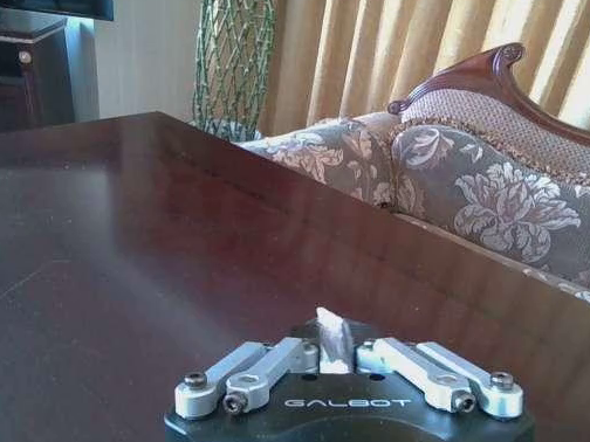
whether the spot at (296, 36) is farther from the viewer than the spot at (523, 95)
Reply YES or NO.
YES
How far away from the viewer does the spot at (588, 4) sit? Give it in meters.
1.62 metres
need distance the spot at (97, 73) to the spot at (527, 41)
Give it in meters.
1.96 metres
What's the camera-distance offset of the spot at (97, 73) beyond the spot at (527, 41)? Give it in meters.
0.53 metres
